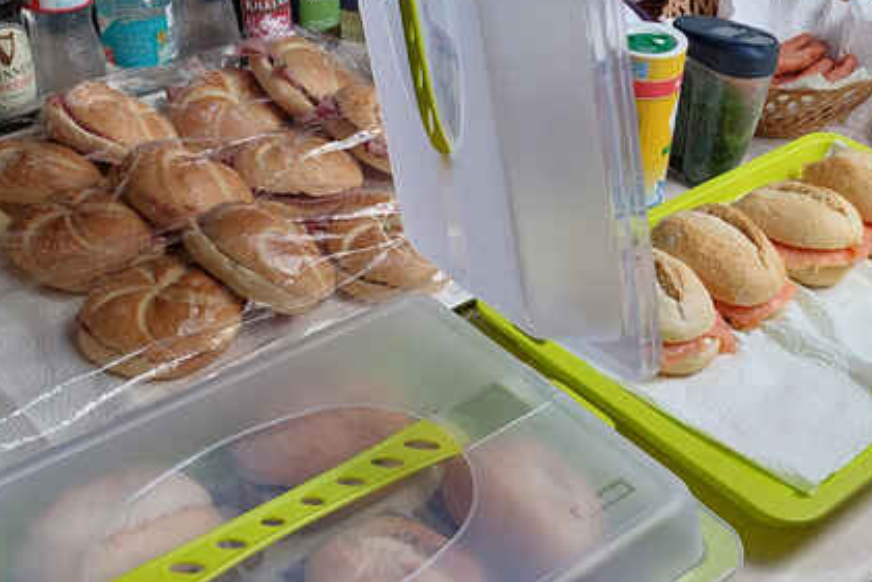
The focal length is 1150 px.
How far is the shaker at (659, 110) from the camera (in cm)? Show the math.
Edges: (634, 21), (656, 203)
True size ~ 14.9 cm
Size in the image = sqrt((656 - 634)**2 + (203 - 21)**2) = 183 px
Depth = focal length * true size / size in the image = 1150 * 14.9 / 183 = 93.6 cm
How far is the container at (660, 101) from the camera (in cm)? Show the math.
Edges: (654, 22), (654, 204)
True size ~ 14.9 cm
Size in the image = 204 - 22 = 182 px
Depth = focal length * true size / size in the image = 1150 * 14.9 / 182 = 94.1 cm
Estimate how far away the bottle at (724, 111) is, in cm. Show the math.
Edges: (706, 16), (700, 184)
True size ~ 13.9 cm
Size in the image = sqrt((706 - 700)**2 + (184 - 16)**2) = 168 px
Depth = focal length * true size / size in the image = 1150 * 13.9 / 168 = 95.1 cm
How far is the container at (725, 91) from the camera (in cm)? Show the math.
Edges: (699, 15), (693, 187)
True size ~ 14.2 cm
Size in the image = sqrt((699 - 693)**2 + (187 - 15)**2) = 172 px
Depth = focal length * true size / size in the image = 1150 * 14.2 / 172 = 94.9 cm
